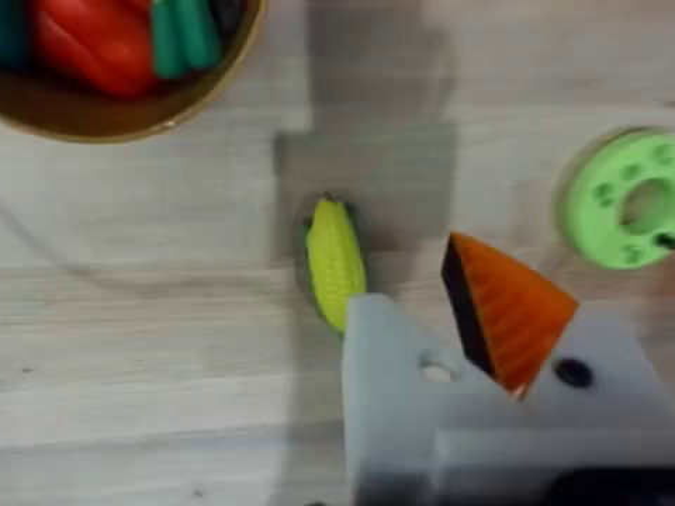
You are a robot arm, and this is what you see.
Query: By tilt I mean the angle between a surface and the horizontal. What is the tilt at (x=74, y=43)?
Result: 22 degrees
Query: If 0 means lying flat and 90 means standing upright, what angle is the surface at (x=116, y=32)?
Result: 14 degrees
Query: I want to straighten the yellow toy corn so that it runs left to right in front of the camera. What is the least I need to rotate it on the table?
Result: 83 degrees
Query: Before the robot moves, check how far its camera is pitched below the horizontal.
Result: 72 degrees
